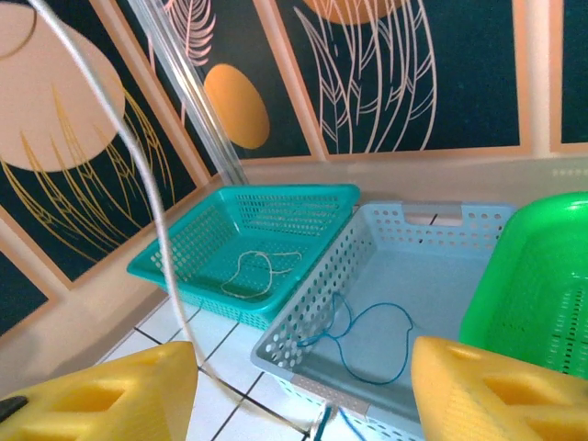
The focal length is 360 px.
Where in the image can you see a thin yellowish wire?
(257, 277)

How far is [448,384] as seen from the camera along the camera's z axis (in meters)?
0.072

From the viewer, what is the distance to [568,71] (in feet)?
1.276

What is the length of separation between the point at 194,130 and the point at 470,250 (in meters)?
0.600

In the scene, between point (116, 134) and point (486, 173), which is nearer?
point (486, 173)

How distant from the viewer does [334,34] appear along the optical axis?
517mm

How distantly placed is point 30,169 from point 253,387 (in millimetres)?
493

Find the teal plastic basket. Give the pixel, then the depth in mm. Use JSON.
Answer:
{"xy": [277, 194], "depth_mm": 655}

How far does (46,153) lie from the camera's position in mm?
595

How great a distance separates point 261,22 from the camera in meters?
0.577

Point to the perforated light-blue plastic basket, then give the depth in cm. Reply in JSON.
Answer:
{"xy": [303, 312], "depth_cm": 44.4}

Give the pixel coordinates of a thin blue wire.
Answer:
(404, 345)

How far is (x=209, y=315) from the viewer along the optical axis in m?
0.599

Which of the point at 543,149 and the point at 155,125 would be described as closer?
the point at 543,149

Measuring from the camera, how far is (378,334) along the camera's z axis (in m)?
0.442

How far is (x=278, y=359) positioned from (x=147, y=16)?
658mm

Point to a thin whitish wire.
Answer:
(158, 220)

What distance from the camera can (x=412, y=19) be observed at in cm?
44.8

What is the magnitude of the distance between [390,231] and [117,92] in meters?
0.550

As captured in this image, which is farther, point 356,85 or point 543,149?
point 356,85

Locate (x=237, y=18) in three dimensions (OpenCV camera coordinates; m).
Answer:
(-0.094, -0.342, 0.599)

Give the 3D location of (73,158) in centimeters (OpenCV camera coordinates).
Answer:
(-38.2, -11.4, 62.5)
